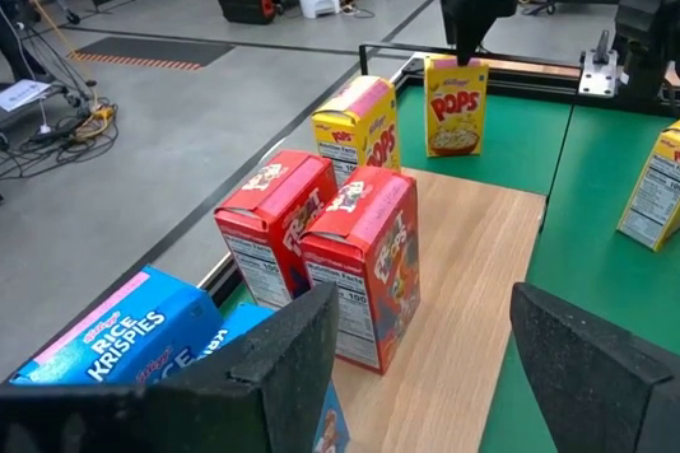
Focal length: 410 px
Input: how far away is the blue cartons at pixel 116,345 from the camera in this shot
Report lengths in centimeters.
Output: ~17.4 centimeters.
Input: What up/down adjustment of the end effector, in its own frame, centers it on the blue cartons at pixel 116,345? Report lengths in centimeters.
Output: 5.1 centimeters down.
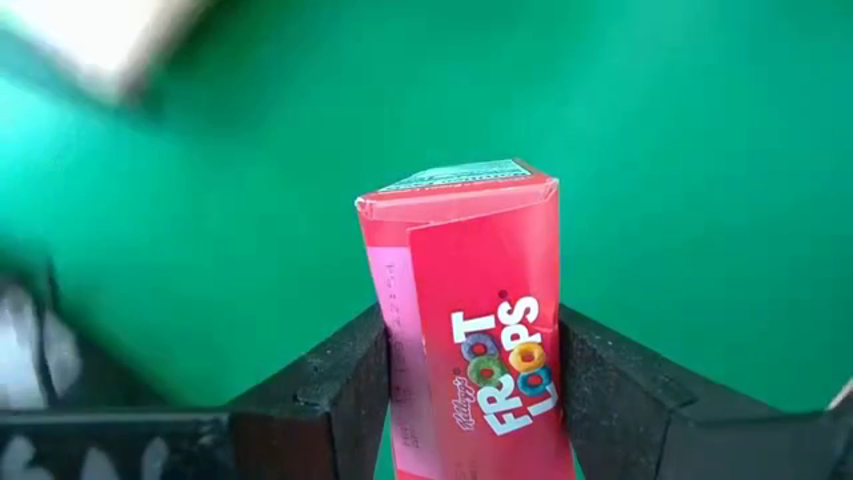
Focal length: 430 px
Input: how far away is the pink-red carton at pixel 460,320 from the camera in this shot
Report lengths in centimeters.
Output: ~8.3 centimeters.
